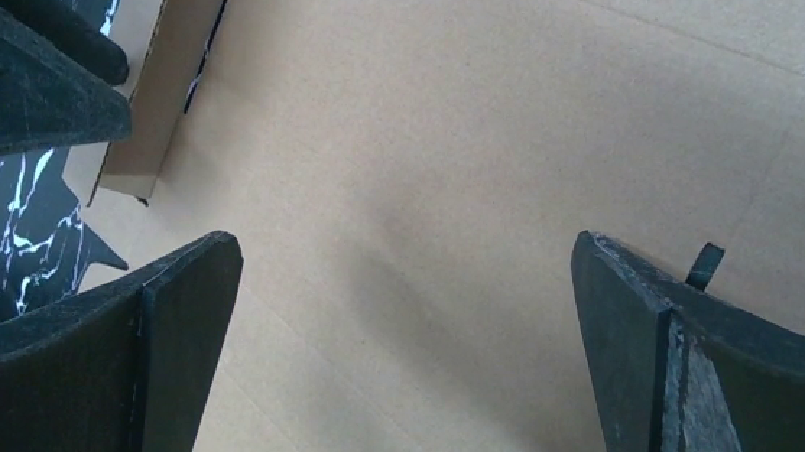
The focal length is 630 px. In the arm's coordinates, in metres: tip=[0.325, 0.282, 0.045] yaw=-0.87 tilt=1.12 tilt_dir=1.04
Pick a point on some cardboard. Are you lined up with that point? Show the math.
Cardboard: at (521, 39)
Where the gripper would land, going straight down: (466, 248)
Offset right in the image ≈ 0.019 m
Offset up in the image ≈ 0.056 m
Image right, in the arm's axes = (cos(yaw), sin(yaw)) = (cos(-0.87), sin(-0.87)) = (0.645, -0.764)
Image up, in the arm's axes = (-sin(yaw), cos(yaw)) = (0.764, 0.645)
Move = offset right · image right + offset up · image up = 0.019 · (0.645, -0.764) + 0.056 · (0.764, 0.645) = (0.055, 0.022) m
Goal = tip + move = (0.325, 0.282) + (0.055, 0.022) = (0.380, 0.304) m
Distance to move = √(0.055² + 0.022²) = 0.059 m
Lined up (within 0.02 m)? 0.059 ≥ 0.02, so no
